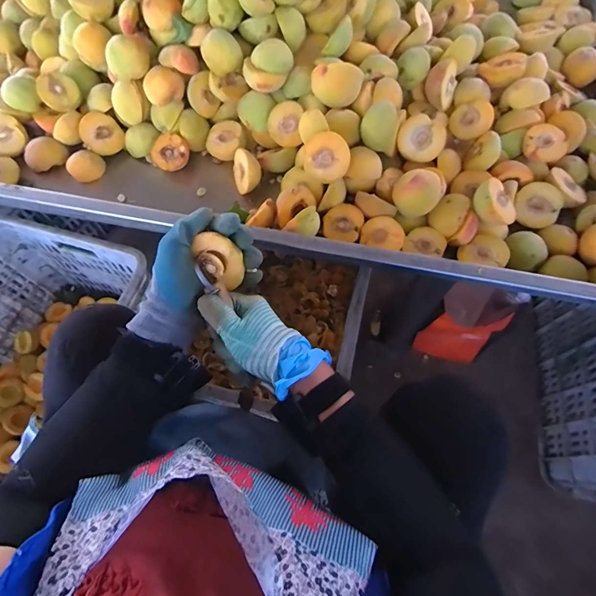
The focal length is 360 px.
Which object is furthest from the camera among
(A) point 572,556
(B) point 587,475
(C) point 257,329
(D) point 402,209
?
(A) point 572,556

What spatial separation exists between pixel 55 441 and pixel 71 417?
0.074ft

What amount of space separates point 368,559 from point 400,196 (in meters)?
0.40

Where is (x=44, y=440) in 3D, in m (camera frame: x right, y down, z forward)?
(-0.230, 0.129, 0.329)

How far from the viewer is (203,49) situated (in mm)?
513

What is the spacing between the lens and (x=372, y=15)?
1.830 ft

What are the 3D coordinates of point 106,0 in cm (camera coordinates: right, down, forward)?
(-29.7, -46.2, 56.2)

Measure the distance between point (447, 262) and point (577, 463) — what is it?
1.764 ft

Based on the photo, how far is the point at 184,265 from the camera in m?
0.37

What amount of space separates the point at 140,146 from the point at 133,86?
8.4 cm

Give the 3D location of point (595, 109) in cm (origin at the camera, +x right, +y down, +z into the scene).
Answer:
(48.0, -30.4, 58.4)

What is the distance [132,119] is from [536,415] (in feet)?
3.24

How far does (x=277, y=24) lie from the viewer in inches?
20.85

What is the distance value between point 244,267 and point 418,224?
258mm

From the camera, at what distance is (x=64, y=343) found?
0.41 m

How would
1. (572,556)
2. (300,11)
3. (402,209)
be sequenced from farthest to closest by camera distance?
(572,556) → (300,11) → (402,209)

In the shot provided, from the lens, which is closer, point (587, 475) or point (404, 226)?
point (404, 226)

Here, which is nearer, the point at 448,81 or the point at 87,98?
the point at 448,81

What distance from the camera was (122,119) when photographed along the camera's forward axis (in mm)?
581

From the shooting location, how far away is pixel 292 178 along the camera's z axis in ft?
1.69

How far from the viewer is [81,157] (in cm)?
56.9

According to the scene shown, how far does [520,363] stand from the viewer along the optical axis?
0.88 meters

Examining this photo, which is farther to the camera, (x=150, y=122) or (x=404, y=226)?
(x=150, y=122)
